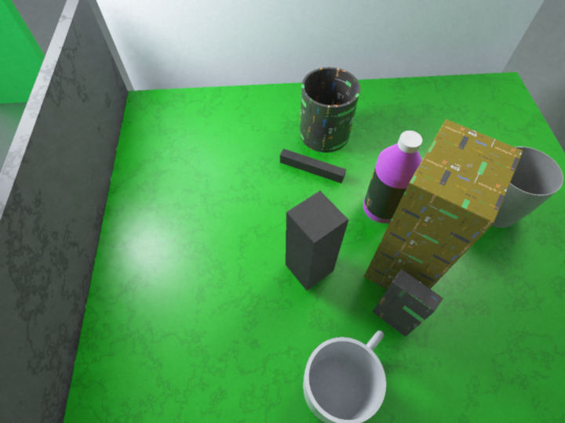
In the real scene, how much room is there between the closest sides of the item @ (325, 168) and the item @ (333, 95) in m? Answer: 0.037
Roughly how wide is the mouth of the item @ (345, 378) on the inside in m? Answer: 0.086
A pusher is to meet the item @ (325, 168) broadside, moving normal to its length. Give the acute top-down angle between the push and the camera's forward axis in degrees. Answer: 23
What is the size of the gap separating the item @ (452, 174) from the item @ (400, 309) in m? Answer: 0.022
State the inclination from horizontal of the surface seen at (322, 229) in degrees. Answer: 0
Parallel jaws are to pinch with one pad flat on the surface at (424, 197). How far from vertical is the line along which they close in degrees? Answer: 90
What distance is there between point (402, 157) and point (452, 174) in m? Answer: 0.150
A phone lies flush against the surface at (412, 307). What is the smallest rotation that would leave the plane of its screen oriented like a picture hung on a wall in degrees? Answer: 0
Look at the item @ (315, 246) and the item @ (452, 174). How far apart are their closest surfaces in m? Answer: 0.049
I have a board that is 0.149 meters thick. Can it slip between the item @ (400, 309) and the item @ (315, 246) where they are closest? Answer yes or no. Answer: No.
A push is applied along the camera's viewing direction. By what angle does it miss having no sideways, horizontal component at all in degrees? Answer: 31
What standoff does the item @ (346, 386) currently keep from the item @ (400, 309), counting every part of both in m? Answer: 0.036
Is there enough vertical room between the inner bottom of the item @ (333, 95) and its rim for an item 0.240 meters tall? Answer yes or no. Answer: No.
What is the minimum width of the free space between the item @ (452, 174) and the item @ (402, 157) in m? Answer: 0.009
